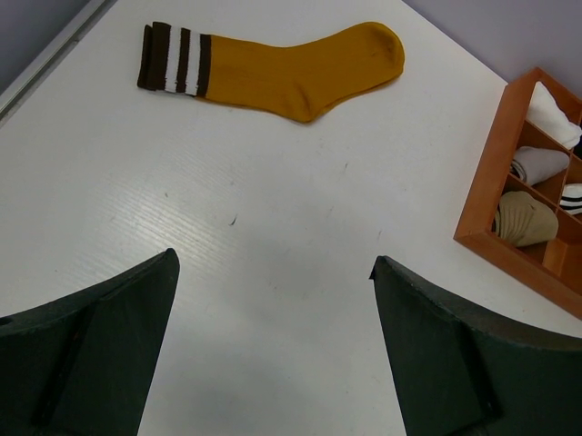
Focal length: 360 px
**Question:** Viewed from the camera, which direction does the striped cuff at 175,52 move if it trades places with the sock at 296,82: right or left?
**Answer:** right

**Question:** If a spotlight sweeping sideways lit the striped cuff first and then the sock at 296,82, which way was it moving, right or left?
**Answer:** right

